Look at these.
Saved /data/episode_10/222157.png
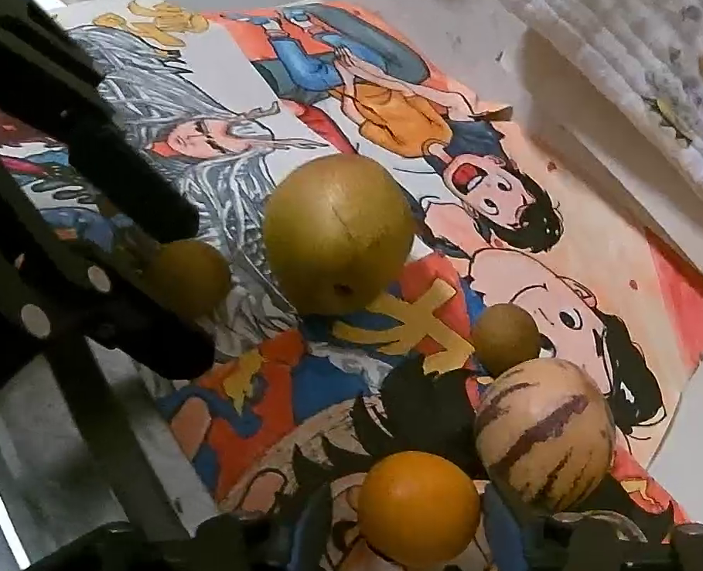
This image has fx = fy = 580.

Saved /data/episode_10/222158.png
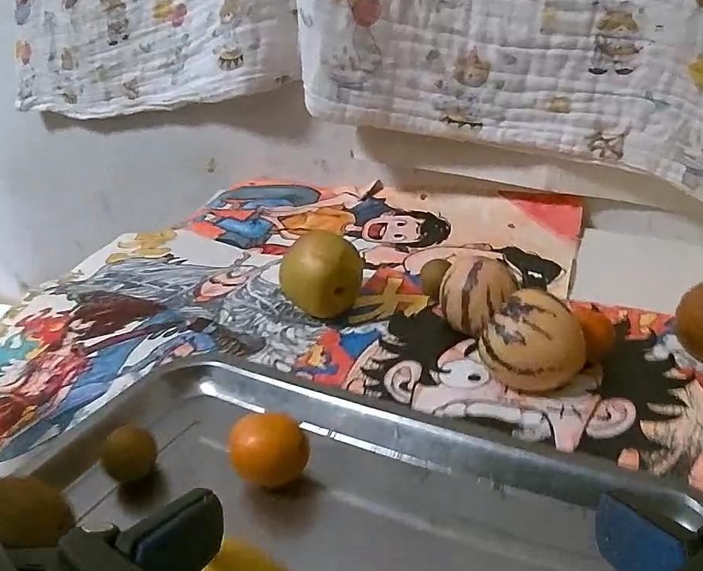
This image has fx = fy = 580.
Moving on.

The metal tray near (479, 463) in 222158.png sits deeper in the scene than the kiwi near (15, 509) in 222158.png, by 0.064 metres.
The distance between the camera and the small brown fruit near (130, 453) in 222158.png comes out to 0.243 metres.
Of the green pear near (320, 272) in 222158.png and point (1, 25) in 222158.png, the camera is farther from point (1, 25) in 222158.png.
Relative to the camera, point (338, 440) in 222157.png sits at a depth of 0.184 metres.
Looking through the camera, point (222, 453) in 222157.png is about 0.167 metres away.
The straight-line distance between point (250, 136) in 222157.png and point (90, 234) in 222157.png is 0.107 metres.
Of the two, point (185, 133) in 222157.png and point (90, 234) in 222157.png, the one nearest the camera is point (90, 234) in 222157.png.
